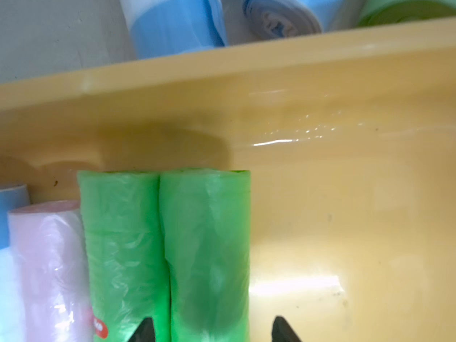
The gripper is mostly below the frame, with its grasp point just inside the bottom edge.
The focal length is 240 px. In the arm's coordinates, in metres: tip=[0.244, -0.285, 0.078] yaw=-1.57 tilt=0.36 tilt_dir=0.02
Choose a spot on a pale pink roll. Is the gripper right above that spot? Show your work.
Pale pink roll: pixel (48, 279)
Spot straight below the gripper: (214, 317)
Gap right in the image ≈ -0.083 m
Gap up in the image ≈ 0.005 m
Image right, in the arm's axes = (cos(yaw), sin(yaw)) = (cos(-1.57), sin(-1.57)) = (0.001, -1.000)
Image up, in the arm's axes = (-sin(yaw), cos(yaw)) = (1.000, 0.001)
Move = gap right × image right + gap up × image up = -0.083 × (0.001, -1.000) + 0.005 × (1.000, 0.001) = (0.005, 0.083) m
Target = tip + move = (0.244, -0.285) + (0.005, 0.083) = (0.249, -0.202) m
Distance to move = √(0.005² + 0.083²) = 0.083 m
Lined up (within 0.02 m)? 0.083 ≥ 0.02, so no
